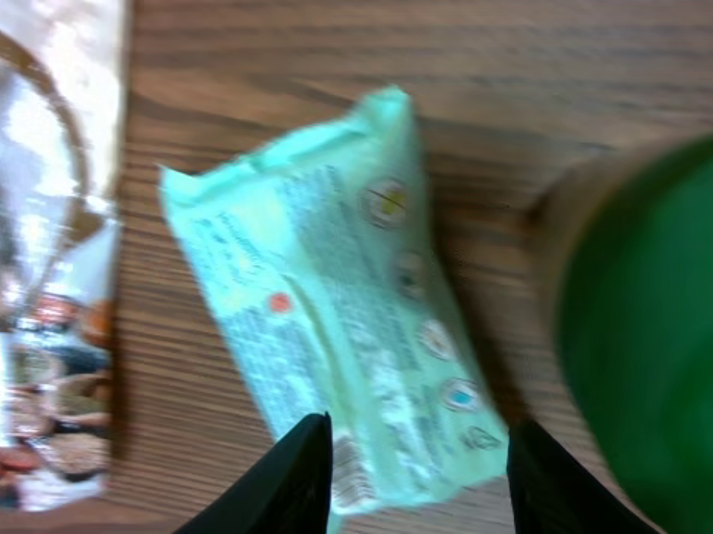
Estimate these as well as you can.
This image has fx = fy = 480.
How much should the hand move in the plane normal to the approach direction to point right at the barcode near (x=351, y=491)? It's 2.3 centimeters left and 5.3 centimeters down in the gripper's frame.
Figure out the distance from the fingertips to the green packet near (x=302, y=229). Close to 6.4 centimeters.
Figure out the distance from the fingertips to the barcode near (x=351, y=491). Close to 6.6 centimeters.
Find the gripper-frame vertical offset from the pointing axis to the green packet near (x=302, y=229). Shift 2.7 centimeters up.
